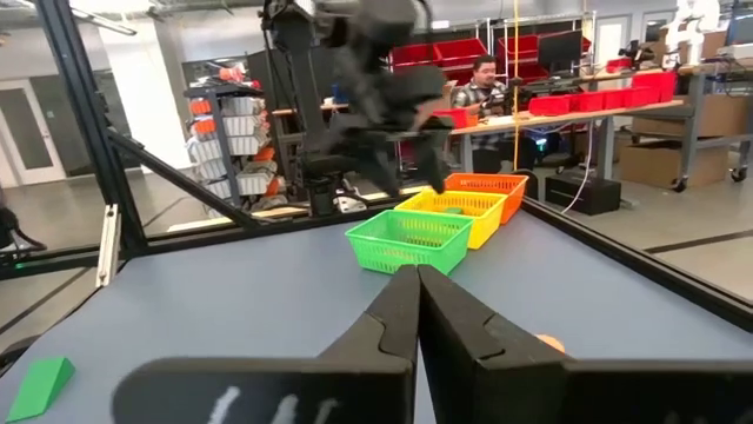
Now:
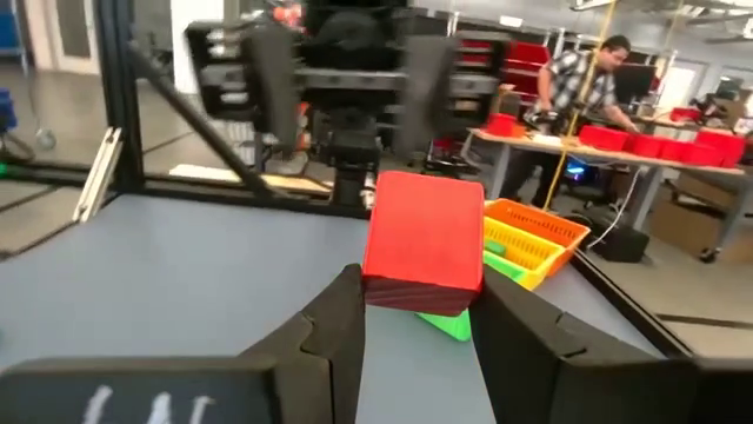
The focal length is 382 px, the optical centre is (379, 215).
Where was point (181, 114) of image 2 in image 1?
[165, 177]
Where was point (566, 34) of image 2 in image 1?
[493, 22]
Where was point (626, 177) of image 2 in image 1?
[585, 135]
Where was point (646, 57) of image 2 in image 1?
[571, 23]
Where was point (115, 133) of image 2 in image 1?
[113, 208]
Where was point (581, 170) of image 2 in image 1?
[544, 140]
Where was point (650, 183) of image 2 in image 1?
[606, 134]
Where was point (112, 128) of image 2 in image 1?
[109, 205]
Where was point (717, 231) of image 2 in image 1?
[679, 160]
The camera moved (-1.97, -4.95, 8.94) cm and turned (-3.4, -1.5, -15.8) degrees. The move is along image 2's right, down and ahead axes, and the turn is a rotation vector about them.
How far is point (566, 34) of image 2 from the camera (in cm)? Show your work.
Same point in image 1: (493, 22)
Lens distortion: small
Corrected for the turn = (493, 22) rotated by (3.4, 1.5, 15.8) degrees = (561, 33)
Disparity in x = 561 − 566 = -5 px, too small to triangulate
Depth ≈ 386.0 cm
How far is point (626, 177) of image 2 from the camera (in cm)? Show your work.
Same point in image 1: (585, 135)
Lens distortion: small
Corrected for the turn = (585, 135) rotated by (3.4, 1.5, 15.8) degrees = (618, 172)
Disparity in x = 618 − 626 = -8 px, too small to triangulate
Depth ≈ 331.2 cm
